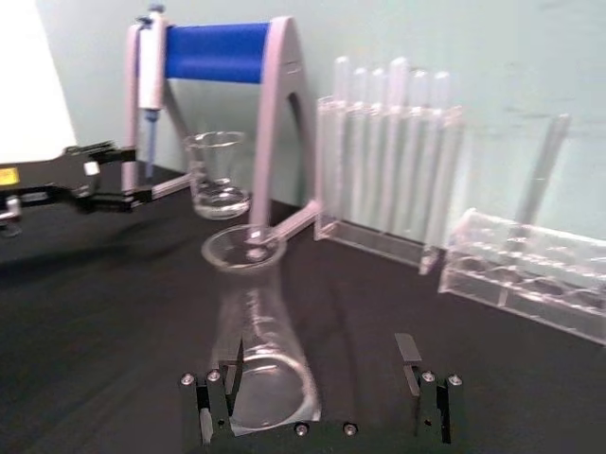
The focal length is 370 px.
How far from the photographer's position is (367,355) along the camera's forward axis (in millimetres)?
326

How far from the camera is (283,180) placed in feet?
2.033

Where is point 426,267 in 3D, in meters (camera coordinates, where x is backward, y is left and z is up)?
(-0.434, -0.147, -0.047)

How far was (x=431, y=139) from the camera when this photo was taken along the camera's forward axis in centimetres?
43.6

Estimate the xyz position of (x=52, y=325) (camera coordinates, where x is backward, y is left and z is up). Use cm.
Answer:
(-36.3, 24.4, -9.7)

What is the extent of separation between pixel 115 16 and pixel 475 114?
684 mm

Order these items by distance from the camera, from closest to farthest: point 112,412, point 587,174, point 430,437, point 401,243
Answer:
point 430,437
point 112,412
point 587,174
point 401,243

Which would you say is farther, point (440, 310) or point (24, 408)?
point (440, 310)

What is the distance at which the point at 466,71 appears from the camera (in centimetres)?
39.5

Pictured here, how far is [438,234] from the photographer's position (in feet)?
1.595

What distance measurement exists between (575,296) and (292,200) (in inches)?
15.82

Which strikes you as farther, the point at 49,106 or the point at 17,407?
the point at 49,106

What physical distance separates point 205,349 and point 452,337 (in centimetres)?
22.7

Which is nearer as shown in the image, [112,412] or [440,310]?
[112,412]

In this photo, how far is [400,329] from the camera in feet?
1.165

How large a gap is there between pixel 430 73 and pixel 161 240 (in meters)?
0.400

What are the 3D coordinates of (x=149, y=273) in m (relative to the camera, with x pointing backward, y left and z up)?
(-0.441, 0.180, -0.055)

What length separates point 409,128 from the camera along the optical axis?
449mm

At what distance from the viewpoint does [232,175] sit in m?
0.559

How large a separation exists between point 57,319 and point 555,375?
1.512 feet

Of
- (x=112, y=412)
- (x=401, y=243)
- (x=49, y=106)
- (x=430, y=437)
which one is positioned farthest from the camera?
(x=49, y=106)

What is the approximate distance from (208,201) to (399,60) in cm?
33.5

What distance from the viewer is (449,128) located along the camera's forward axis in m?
0.391
